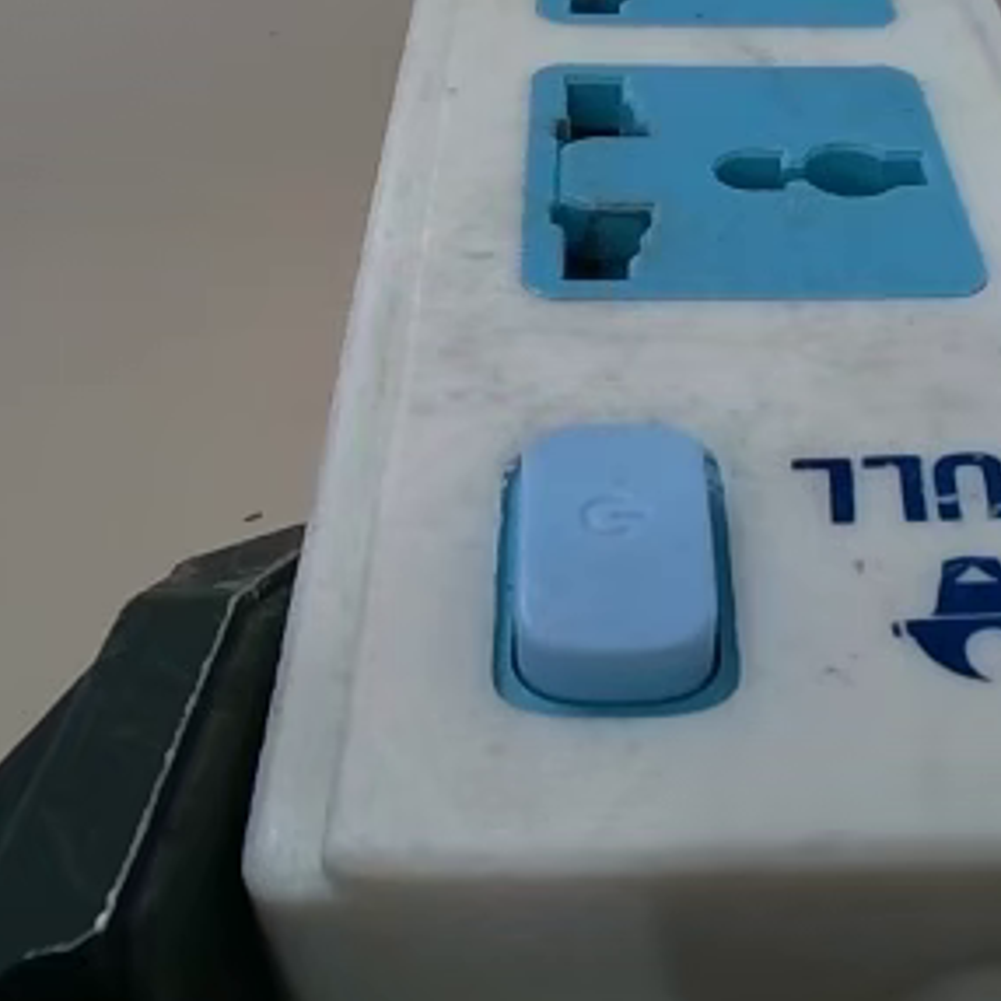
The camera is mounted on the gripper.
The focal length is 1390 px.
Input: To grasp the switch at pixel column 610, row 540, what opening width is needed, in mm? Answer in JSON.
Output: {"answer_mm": 10}
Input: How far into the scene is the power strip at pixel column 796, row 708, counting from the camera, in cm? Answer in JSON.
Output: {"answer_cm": 6.7}
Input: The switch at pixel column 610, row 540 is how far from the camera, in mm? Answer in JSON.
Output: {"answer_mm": 70}
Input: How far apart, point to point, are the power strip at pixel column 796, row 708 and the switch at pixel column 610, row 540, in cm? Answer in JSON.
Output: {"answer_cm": 1.2}
